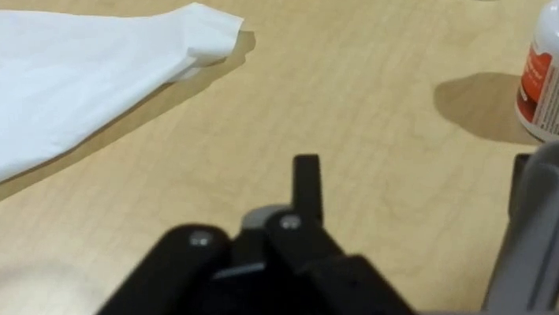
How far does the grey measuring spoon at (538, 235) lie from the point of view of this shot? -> 142 millimetres
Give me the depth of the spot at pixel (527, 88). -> 290 millimetres
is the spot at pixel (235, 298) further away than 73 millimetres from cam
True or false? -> true
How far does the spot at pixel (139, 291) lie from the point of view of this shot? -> 102 millimetres
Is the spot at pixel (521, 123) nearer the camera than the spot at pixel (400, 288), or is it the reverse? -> the spot at pixel (400, 288)
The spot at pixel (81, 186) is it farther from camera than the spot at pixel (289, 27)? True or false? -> false
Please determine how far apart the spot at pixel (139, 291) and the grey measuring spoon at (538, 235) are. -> 97 millimetres
